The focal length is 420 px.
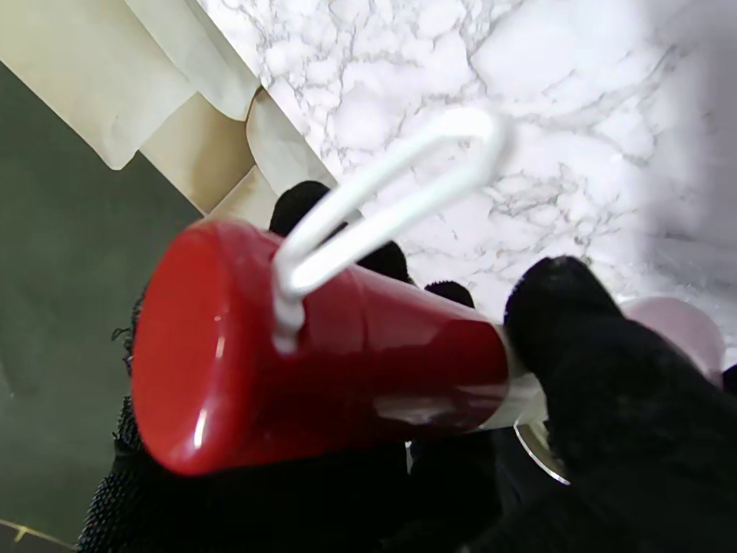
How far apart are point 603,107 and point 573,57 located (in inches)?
1.45

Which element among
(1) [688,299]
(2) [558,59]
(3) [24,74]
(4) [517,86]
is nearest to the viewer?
(2) [558,59]

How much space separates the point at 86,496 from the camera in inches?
22.67

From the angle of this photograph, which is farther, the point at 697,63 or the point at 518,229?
the point at 518,229

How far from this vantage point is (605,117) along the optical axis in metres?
0.266

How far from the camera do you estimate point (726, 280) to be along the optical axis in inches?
12.39

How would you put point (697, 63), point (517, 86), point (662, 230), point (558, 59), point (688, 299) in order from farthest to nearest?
point (688, 299) → point (662, 230) → point (517, 86) → point (558, 59) → point (697, 63)

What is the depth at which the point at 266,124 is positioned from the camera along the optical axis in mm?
596

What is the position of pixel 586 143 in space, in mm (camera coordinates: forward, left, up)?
(288, -142, 88)

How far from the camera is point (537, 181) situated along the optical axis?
0.342 meters

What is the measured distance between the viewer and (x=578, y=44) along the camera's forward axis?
0.239m

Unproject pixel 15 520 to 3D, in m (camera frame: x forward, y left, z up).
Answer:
(0.513, 0.471, -0.326)

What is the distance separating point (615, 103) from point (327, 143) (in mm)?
302

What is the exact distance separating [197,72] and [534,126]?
0.431m

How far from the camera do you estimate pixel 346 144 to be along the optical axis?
1.516 ft

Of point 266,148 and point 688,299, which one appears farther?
point 266,148

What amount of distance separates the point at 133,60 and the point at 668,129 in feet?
1.744

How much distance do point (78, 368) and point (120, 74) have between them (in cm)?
37.7

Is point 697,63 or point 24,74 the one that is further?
point 24,74

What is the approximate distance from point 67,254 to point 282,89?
1.070 ft

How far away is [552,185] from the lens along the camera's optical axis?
0.336m

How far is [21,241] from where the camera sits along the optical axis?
1.454ft

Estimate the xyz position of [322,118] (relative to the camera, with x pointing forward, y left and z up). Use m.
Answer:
(0.445, 0.050, 0.168)
